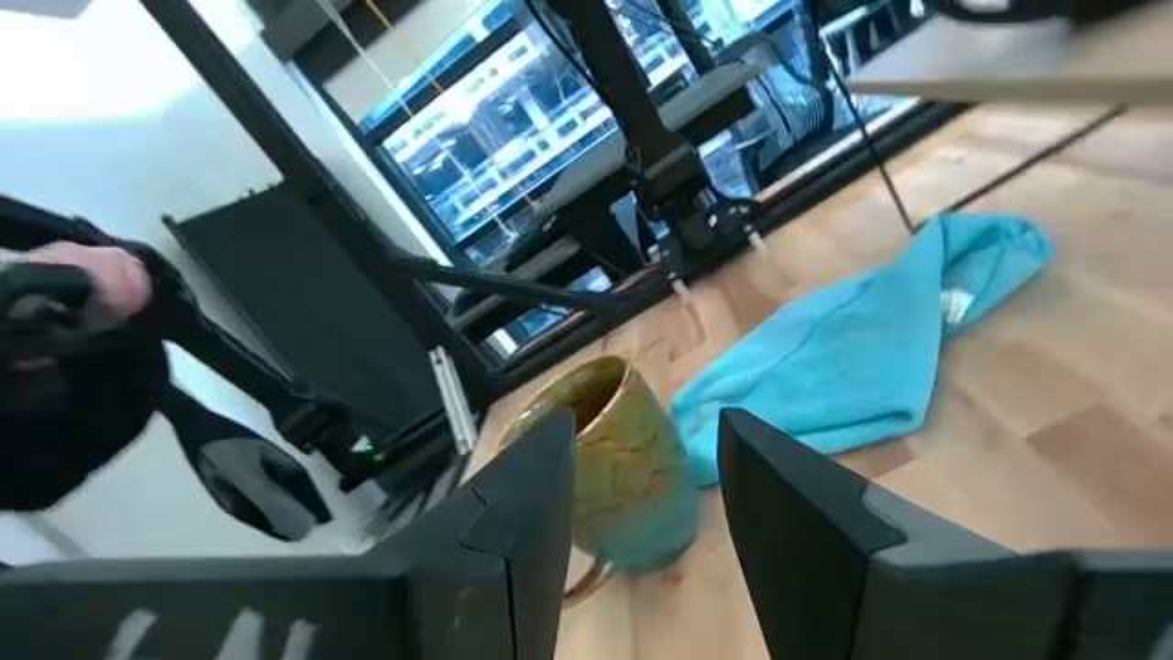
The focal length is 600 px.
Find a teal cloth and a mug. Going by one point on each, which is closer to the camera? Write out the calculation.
Teal cloth: pixel (829, 373), depth ≈ 39.3 cm
Mug: pixel (636, 494), depth ≈ 33.1 cm
Comparison: 33.1 < 39.3
Answer: mug
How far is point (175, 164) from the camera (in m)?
3.140
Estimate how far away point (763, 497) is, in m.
0.085
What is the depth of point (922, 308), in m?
0.392
